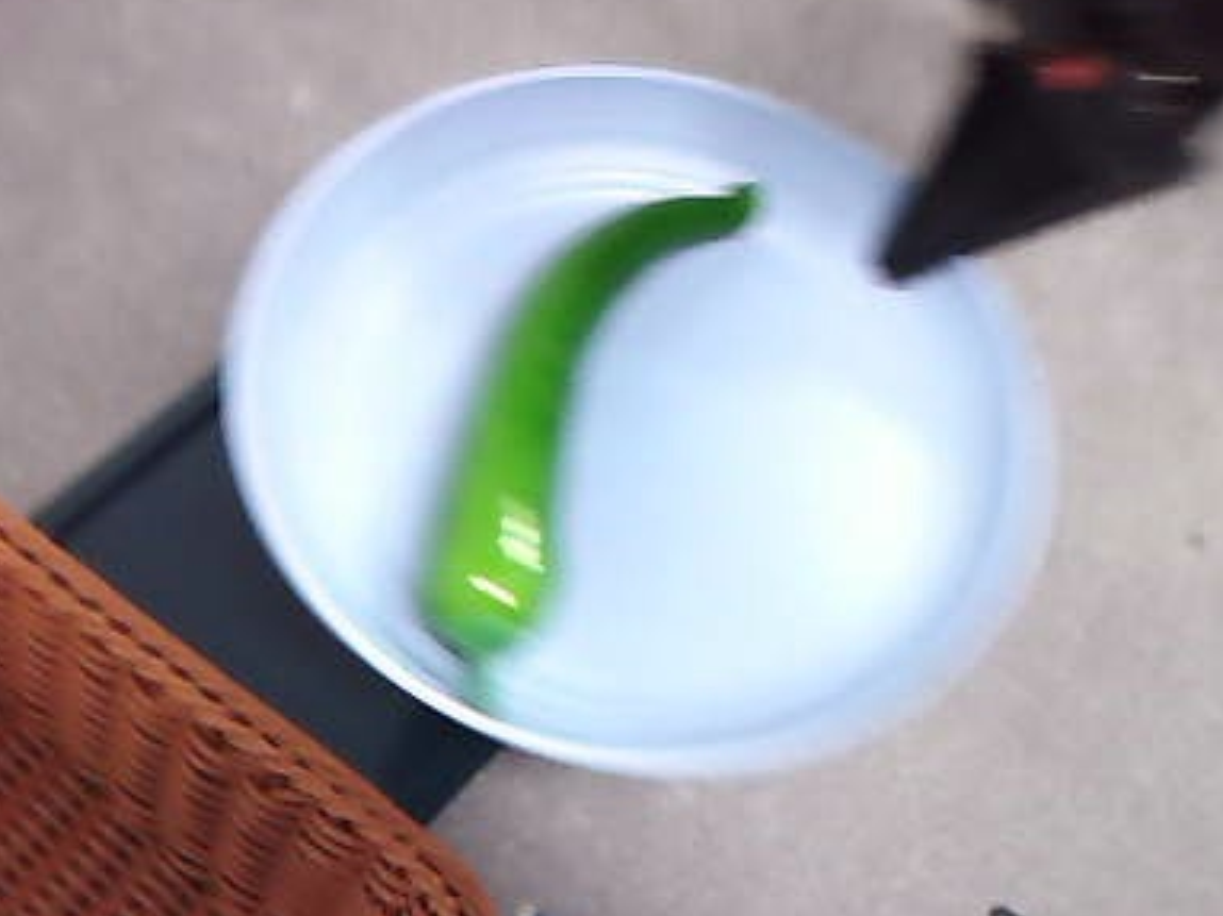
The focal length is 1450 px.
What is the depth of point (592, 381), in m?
0.460
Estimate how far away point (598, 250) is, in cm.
39.5
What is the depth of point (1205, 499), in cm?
51.3
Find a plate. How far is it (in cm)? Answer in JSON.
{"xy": [812, 461], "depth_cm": 46.5}
